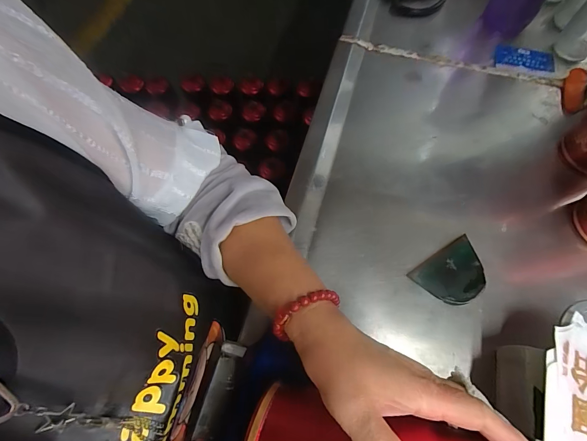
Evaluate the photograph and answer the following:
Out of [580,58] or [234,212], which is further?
[580,58]

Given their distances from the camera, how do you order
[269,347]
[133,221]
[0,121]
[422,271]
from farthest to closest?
[422,271]
[269,347]
[133,221]
[0,121]

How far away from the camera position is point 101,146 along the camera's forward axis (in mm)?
217

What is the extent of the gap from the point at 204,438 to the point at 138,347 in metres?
0.141

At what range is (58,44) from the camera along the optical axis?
0.186m

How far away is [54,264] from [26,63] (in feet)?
0.378

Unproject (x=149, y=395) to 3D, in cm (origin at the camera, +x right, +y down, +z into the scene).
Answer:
(-9.9, 11.9, 22.0)

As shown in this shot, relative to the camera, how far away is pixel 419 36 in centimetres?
50.5

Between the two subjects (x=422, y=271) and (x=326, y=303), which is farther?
(x=422, y=271)

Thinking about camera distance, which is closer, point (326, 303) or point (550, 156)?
point (326, 303)

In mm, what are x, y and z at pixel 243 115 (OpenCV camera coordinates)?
(-156, -328, 1005)

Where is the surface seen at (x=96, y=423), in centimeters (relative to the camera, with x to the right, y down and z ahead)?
(-12.0, 12.3, 19.6)

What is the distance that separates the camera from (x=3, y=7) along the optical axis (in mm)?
168

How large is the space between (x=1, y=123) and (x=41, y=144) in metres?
0.019

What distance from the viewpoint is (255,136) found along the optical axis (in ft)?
3.112

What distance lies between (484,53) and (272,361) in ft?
1.832

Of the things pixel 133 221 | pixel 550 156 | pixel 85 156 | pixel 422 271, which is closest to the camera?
pixel 85 156

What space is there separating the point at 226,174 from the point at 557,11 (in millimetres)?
621

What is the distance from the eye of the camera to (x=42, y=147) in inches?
7.10

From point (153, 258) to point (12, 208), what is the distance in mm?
101

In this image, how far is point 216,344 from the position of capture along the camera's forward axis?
0.349 meters

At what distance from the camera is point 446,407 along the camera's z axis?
0.631ft

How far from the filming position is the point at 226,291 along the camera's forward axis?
36.0 centimetres
